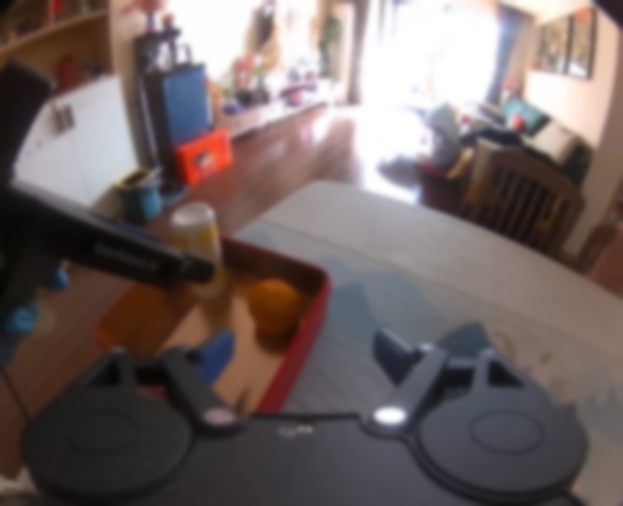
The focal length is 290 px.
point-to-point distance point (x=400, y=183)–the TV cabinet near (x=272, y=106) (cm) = 162
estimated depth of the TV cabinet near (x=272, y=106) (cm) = 275
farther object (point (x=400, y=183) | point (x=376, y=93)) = point (x=376, y=93)
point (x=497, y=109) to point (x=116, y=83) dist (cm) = 453
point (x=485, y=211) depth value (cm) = 108
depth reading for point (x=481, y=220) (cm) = 107
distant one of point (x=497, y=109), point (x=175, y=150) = point (x=497, y=109)
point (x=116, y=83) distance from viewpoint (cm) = 121
